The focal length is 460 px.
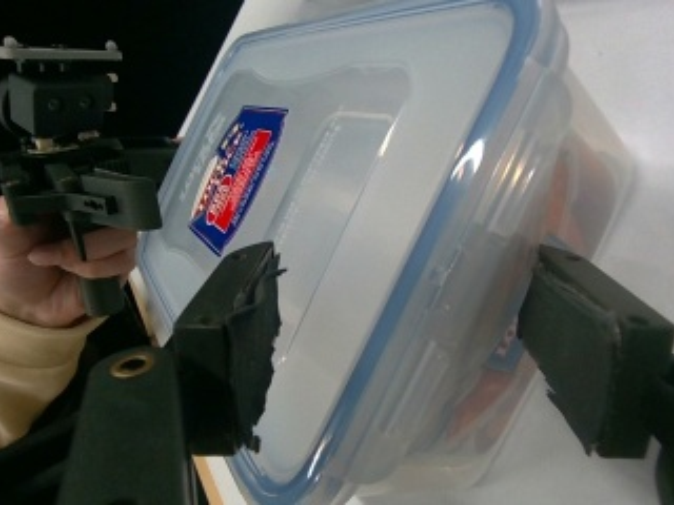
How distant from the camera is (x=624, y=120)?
13.2cm

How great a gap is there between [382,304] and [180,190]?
0.500 ft

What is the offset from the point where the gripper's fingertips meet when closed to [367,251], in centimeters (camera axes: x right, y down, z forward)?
(-0.8, -0.9, -1.0)

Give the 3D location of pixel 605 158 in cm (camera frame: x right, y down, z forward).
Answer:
(8.1, -2.8, 13.3)

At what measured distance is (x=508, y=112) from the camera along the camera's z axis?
3.30 inches

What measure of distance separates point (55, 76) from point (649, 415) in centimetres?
31.2

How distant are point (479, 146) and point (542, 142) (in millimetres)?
14

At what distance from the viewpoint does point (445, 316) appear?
0.089 m

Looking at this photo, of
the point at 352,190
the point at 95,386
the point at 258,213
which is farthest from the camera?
the point at 258,213

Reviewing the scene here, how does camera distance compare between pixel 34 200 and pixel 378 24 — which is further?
pixel 34 200

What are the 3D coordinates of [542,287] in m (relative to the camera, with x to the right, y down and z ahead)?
(0.039, 0.007, 0.084)

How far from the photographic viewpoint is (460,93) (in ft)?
0.312

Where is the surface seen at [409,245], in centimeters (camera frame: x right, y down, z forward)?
(1.5, -0.1, 9.2)

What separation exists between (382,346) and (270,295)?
0.024m

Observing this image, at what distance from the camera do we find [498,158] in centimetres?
8.5

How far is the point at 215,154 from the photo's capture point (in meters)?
0.193

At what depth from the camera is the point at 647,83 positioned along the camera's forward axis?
13.0 centimetres

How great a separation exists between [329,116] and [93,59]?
0.723 feet

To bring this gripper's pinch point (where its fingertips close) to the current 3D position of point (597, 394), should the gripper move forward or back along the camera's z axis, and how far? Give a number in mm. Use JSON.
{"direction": "back", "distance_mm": 41}

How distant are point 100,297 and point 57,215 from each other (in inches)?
2.23

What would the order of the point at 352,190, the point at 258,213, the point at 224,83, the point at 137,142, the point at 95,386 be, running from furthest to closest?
the point at 137,142 → the point at 224,83 → the point at 258,213 → the point at 352,190 → the point at 95,386

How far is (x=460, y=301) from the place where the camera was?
8.9 cm

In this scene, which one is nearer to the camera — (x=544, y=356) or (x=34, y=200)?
(x=544, y=356)

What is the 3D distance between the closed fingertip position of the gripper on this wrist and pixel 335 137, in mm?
45

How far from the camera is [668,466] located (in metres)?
0.065

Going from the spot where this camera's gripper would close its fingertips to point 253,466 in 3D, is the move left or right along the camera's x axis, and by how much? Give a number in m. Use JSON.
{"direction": "left", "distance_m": 0.034}

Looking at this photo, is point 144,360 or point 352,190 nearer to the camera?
point 144,360
